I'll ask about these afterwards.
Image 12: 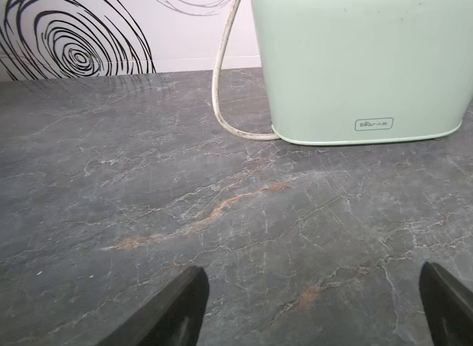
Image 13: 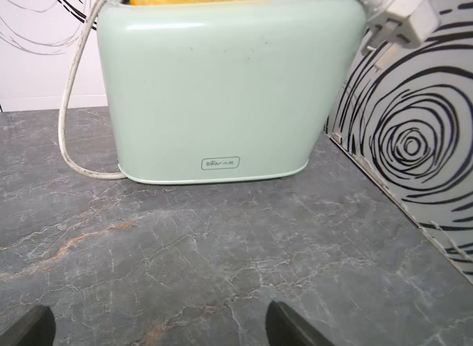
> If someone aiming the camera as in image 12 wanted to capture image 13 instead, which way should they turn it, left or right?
right
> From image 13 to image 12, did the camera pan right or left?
left
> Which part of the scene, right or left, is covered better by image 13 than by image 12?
right
